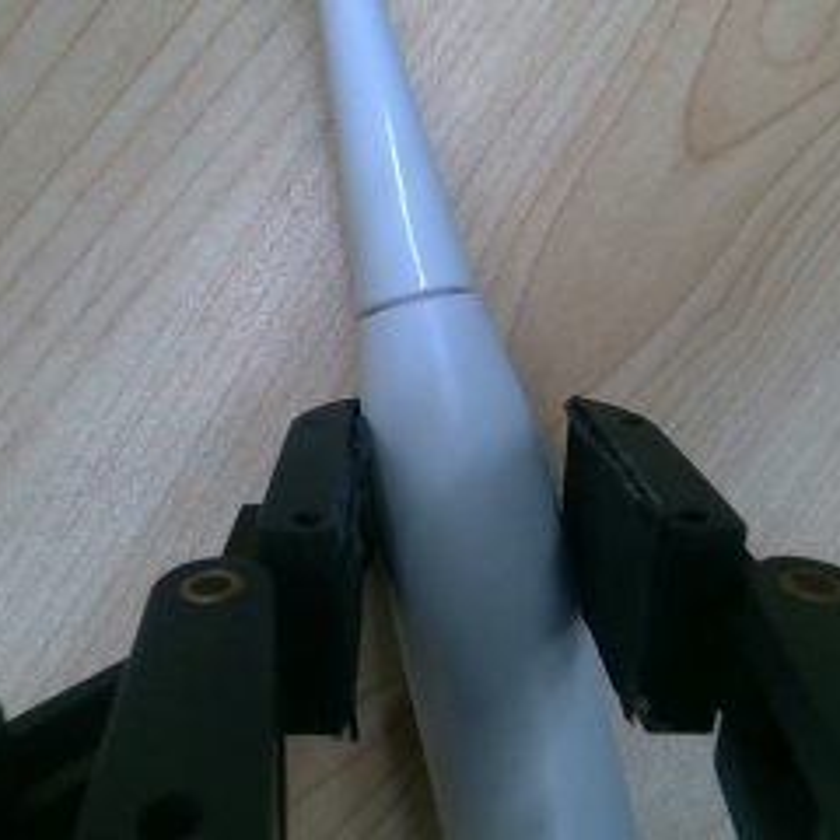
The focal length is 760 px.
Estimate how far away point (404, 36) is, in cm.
11.4
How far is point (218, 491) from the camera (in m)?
0.111
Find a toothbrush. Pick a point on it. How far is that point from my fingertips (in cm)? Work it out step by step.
Where the fingertips would meet: pixel (450, 470), depth ~ 11.4 cm
Toothbrush: pixel (505, 677), depth ~ 8.4 cm
Ahead = object depth - fingertip depth = 8.4 - 11.4 = -3.0 cm
Right of the fingertips ~ 0.4 cm
Down from the fingertips ~ 2.1 cm
Straight-line distance = sqrt(ahead**2 + right**2 + down**2) = sqrt((-3.0)**2 + 0.4**2 + 2.1**2) = 3.7 cm
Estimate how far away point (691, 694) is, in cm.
7.5
